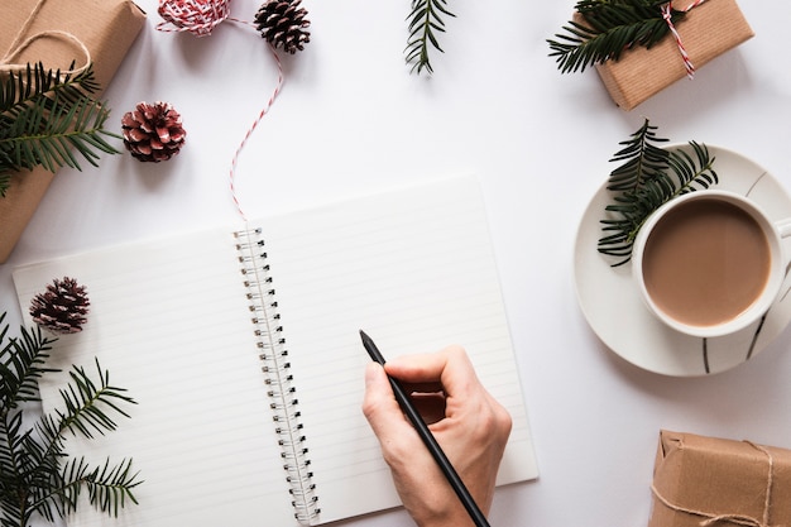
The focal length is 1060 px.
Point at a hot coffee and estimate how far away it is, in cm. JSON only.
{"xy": [705, 262], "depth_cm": 64.4}
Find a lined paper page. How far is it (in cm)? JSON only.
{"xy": [398, 307], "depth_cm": 68.7}
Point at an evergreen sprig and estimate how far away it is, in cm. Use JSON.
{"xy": [648, 186], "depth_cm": 65.6}
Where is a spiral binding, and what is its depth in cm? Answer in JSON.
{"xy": [277, 373], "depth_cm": 68.9}
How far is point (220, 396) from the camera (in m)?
0.690
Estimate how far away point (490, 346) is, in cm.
68.9
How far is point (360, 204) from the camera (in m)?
0.684
